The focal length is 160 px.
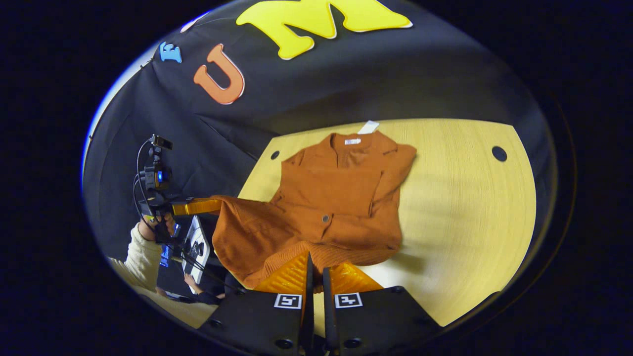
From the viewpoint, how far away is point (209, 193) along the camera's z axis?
99.0 centimetres

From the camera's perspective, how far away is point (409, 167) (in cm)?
33.6

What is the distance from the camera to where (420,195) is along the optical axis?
0.310m

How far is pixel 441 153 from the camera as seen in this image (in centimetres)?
31.9

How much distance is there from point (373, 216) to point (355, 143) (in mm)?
270

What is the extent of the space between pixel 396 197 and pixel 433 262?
192 mm

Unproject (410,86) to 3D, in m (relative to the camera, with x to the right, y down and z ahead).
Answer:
(0.241, -0.281, 0.283)

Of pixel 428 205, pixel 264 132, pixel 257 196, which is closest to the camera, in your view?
pixel 428 205

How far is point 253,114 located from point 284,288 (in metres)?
0.688

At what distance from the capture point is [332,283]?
8.6cm

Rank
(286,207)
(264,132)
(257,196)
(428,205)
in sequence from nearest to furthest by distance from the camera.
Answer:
(428,205)
(286,207)
(257,196)
(264,132)

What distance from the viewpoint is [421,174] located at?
33.0 centimetres

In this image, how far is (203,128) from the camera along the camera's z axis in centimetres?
70.8

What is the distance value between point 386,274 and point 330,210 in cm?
22.6

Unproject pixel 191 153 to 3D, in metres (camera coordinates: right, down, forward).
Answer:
(-0.792, -0.206, 0.741)

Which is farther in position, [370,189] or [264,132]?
[264,132]

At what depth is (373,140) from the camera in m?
0.438

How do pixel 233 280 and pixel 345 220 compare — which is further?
pixel 233 280

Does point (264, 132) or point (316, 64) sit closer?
point (316, 64)

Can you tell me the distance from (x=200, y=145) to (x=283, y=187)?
69.5 cm

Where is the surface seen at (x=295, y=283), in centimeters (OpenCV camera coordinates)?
(-1.5, 7.6, 8.4)

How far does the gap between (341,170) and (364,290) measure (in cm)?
38.5

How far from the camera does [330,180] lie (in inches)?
17.11
